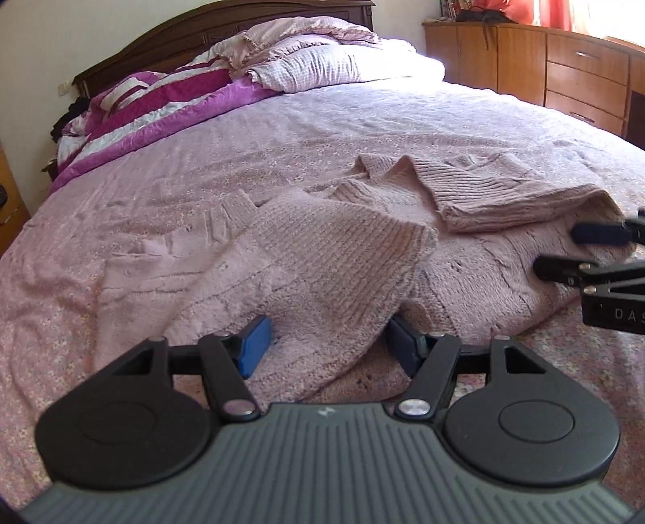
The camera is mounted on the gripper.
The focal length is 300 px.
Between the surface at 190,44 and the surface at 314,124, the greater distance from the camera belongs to the surface at 190,44.
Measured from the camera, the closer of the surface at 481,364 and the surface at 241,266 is the surface at 481,364.
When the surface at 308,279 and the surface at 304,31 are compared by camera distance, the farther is the surface at 304,31.
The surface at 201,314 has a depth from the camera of 17 centimeters.
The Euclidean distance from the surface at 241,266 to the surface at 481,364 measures 16 centimeters.
